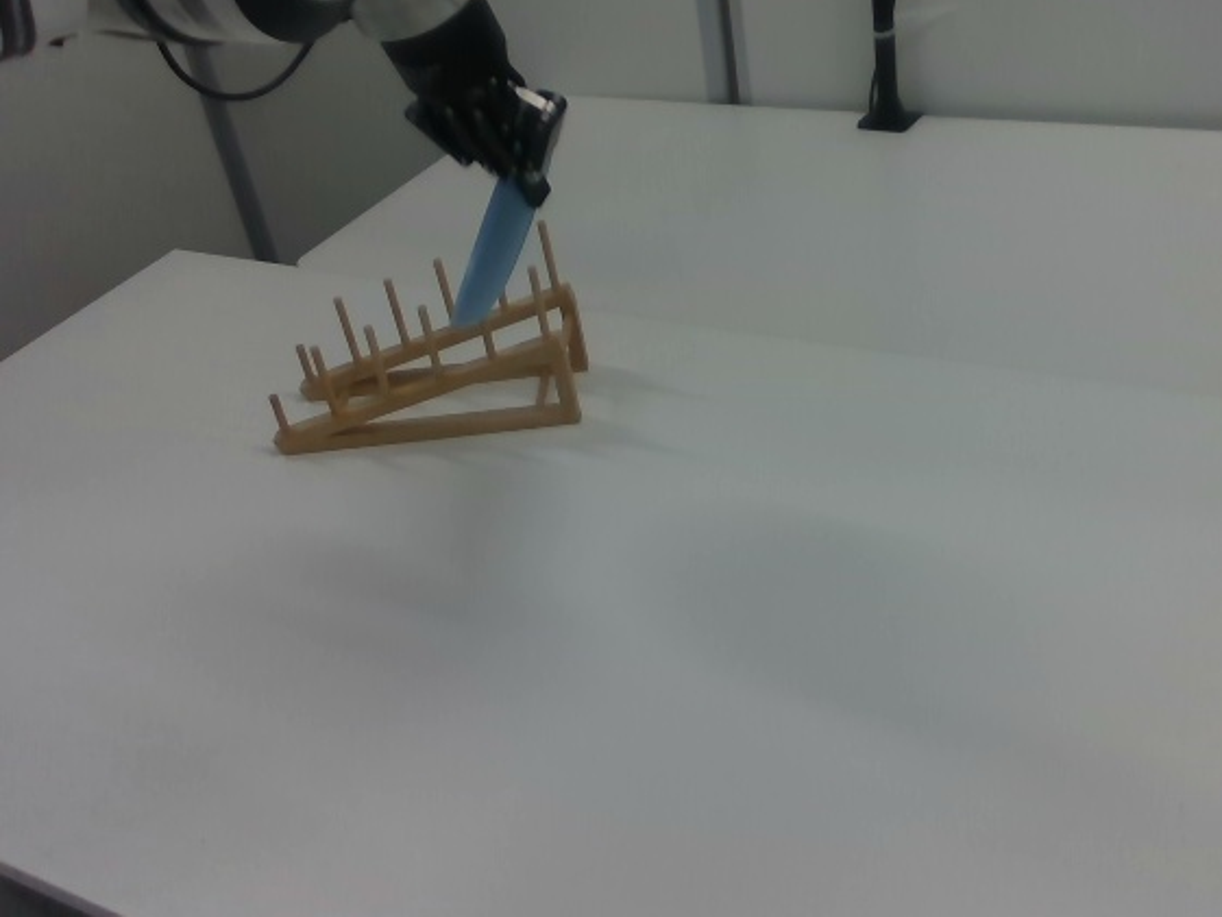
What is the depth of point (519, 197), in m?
0.988
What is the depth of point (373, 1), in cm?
81.3
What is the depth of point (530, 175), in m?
0.965
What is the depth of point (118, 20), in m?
0.759
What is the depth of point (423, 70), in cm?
86.2
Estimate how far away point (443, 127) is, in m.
0.957
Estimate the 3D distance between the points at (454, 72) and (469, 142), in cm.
8.5
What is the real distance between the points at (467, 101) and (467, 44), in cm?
6.2
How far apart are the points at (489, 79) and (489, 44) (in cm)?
2.3
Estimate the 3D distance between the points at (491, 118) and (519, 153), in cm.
4.2
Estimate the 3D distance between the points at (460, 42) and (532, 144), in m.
0.096
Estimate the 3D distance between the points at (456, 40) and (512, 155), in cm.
11.2
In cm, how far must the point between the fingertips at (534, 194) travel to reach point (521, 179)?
3.1
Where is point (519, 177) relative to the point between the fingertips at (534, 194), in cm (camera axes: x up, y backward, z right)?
0.8, 3.1, -0.7
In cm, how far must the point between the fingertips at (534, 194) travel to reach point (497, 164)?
4.5
